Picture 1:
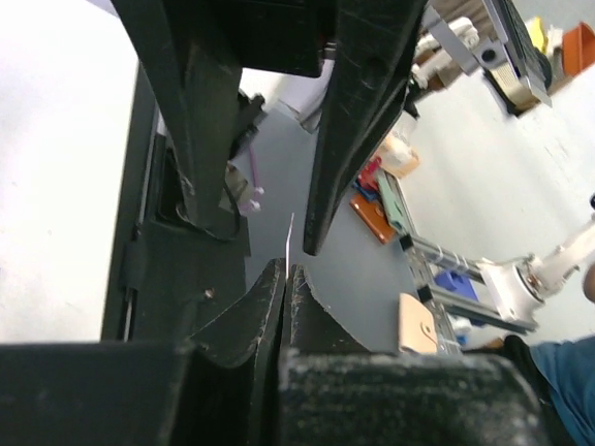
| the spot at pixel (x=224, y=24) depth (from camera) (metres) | 0.156 |
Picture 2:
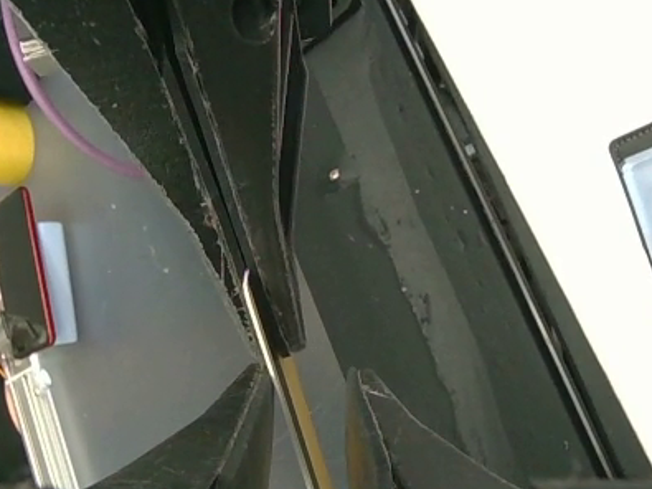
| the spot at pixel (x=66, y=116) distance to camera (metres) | 0.634 |
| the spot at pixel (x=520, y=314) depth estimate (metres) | 0.364 |
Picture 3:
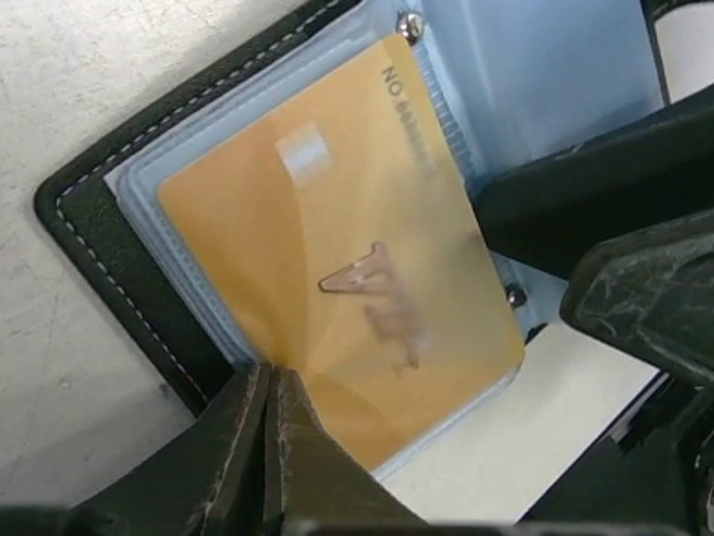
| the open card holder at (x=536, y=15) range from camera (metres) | 0.172 |
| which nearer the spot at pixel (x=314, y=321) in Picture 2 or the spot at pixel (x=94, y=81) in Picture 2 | spot at pixel (x=94, y=81) in Picture 2 |
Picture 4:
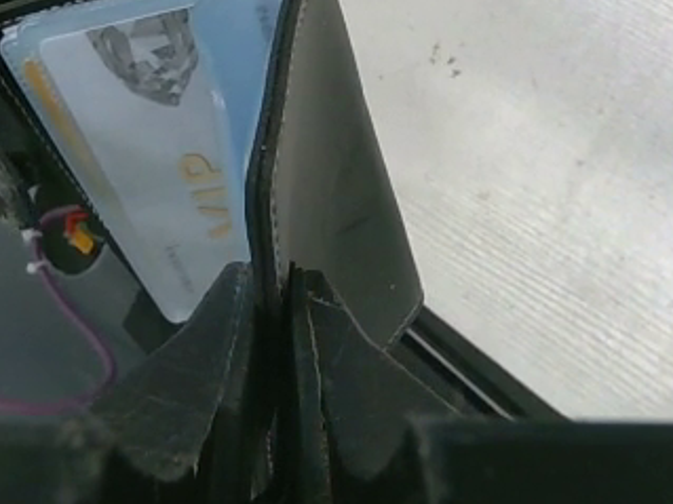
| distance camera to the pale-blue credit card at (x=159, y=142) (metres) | 0.173 |
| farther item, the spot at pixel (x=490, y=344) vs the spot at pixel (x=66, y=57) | spot at pixel (x=490, y=344) |
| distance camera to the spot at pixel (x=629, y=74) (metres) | 0.389 |
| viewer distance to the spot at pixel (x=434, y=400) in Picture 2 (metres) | 0.395 |
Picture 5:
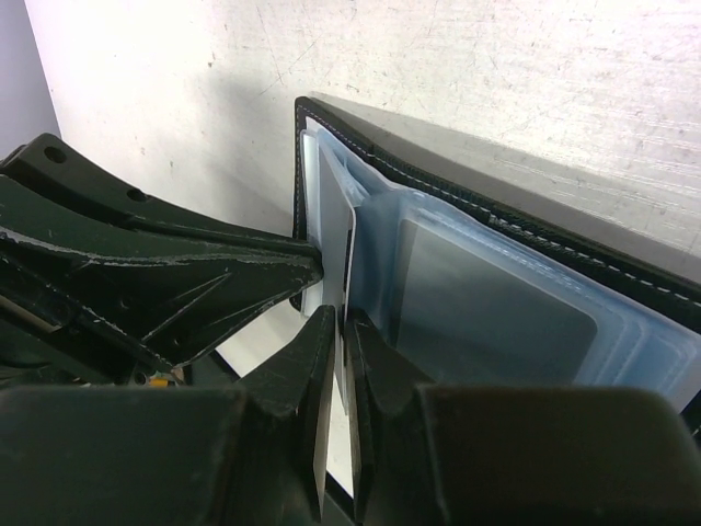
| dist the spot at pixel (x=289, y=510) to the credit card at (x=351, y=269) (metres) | 0.098 |
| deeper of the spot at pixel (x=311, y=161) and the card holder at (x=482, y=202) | spot at pixel (x=311, y=161) |
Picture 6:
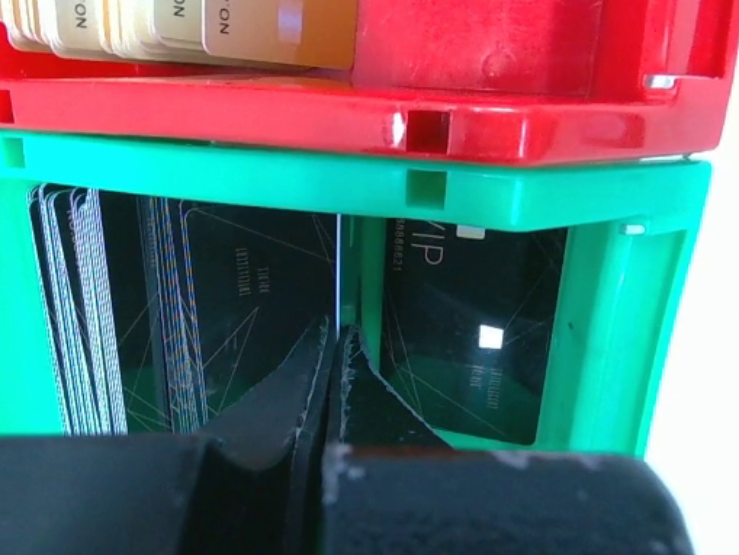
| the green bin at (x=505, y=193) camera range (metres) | 0.087 |
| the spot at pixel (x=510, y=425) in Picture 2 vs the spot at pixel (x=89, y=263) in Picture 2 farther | spot at pixel (x=89, y=263) in Picture 2 |
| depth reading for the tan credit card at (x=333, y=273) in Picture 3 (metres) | 0.152 |
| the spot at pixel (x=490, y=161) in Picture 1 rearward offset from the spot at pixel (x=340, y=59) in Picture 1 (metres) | 2.329 |
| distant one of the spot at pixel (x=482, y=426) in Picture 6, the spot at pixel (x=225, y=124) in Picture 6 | spot at pixel (x=482, y=426) in Picture 6 |
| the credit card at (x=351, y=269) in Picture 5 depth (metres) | 0.155 |
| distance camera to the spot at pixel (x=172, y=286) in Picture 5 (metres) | 0.170 |
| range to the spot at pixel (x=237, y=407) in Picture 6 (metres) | 0.090 |
